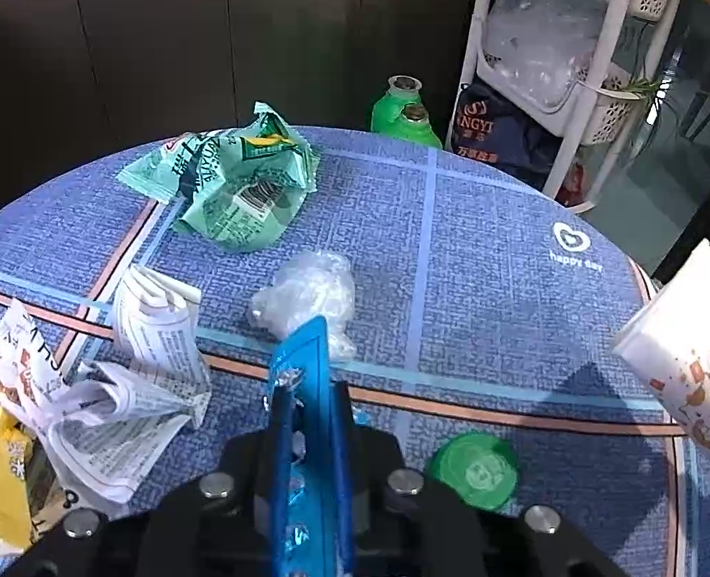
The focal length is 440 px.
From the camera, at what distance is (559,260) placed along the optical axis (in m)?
0.257

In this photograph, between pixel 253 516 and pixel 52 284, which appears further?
pixel 52 284

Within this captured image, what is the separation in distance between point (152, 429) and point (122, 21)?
0.886m

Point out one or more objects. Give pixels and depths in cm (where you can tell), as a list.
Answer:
- table (492, 254): 25.6 cm
- green lid (474, 470): 16.8 cm
- blue blister pack (304, 477)
- green wrapper (240, 186): 23.6 cm

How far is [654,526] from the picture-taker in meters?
0.158

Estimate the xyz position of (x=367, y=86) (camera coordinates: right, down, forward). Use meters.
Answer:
(0.041, -0.525, 1.075)

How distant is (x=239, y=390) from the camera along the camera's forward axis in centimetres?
19.0

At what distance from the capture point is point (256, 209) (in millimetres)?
244

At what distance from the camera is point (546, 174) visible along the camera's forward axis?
2.735 feet

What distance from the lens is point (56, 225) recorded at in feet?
0.779

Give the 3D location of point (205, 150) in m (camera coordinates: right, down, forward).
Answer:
(-0.074, -0.070, 0.205)

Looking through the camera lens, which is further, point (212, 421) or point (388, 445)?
point (212, 421)

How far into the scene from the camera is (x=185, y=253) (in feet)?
0.772

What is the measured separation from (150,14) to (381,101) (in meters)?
0.524

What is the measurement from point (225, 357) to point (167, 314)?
53 mm

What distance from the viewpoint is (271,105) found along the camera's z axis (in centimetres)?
100.9

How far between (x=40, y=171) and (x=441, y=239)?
99.1 centimetres

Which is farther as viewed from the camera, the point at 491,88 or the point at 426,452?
the point at 491,88
